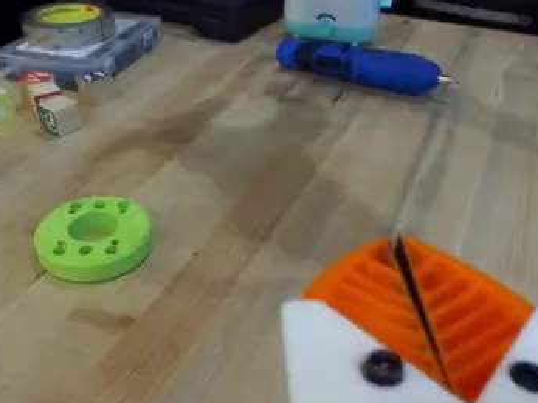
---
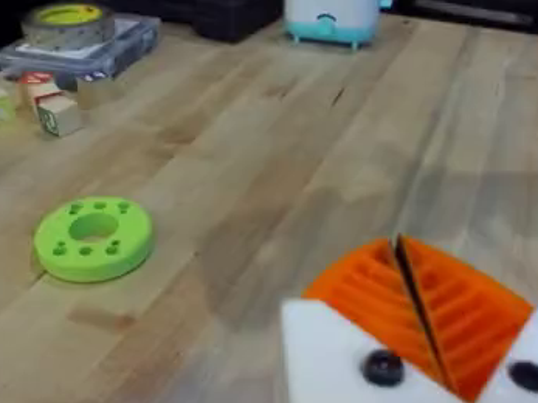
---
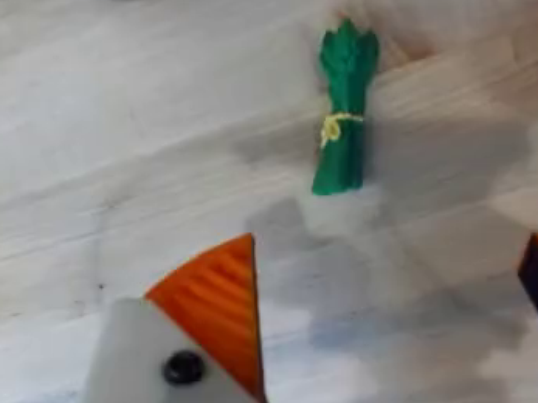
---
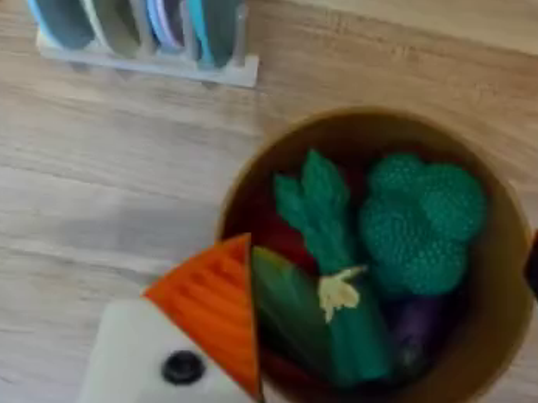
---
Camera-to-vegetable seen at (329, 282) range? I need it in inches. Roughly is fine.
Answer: 9 inches
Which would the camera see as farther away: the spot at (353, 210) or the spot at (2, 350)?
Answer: the spot at (2, 350)
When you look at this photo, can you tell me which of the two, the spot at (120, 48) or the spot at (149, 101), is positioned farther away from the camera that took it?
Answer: the spot at (149, 101)
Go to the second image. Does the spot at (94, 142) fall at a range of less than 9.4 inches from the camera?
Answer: no
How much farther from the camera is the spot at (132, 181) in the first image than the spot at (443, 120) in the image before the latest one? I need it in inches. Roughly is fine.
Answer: 7 inches
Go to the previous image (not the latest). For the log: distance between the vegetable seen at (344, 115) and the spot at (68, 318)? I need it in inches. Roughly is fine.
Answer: 9 inches
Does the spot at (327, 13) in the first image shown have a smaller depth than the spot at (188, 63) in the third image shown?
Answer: no
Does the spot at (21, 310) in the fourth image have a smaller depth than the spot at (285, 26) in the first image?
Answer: yes
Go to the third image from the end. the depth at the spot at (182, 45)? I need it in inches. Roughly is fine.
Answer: 32 inches
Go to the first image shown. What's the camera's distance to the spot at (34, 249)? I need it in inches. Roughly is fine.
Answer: 17 inches
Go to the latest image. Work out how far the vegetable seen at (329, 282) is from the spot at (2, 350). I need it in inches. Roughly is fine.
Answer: 8 inches
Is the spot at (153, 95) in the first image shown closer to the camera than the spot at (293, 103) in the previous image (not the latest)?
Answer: no
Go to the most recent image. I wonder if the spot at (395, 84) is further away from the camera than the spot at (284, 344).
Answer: yes
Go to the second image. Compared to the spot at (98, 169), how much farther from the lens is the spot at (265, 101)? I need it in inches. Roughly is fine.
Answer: 5 inches
